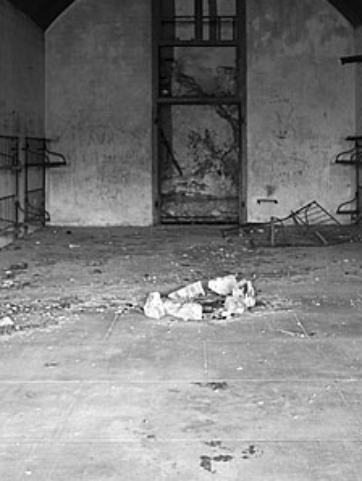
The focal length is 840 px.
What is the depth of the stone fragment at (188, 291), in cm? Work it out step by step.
Opposite edges: (168, 298), (204, 285)
Physical size ≈ 35.4 cm
Apparent size = √((204 - 168)² + (298 - 285)²) = 38 px
Depth = focal length × physical size / apparent size = 840 × 35.4 / 38 = 782.5 cm
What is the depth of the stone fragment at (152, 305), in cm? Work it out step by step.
Opposite edges: (154, 291), (154, 319)
Physical size ≈ 24.5 cm
Apparent size = 319 - 291 = 28 px
Depth = focal length × physical size / apparent size = 840 × 24.5 / 28 = 735.0 cm
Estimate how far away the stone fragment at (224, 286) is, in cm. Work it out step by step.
Opposite edges: (207, 285), (236, 285)
Physical size ≈ 28.4 cm
Apparent size = 236 - 207 = 29 px
Depth = focal length × physical size / apparent size = 840 × 28.4 / 29 = 822.6 cm
